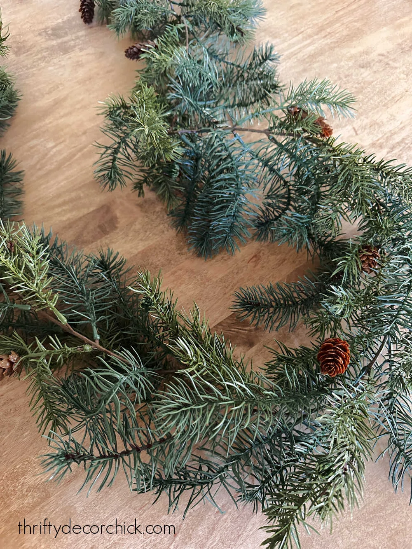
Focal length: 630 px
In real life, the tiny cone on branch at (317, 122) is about 4.2 centimetres long.
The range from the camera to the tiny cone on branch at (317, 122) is 53.5 centimetres.
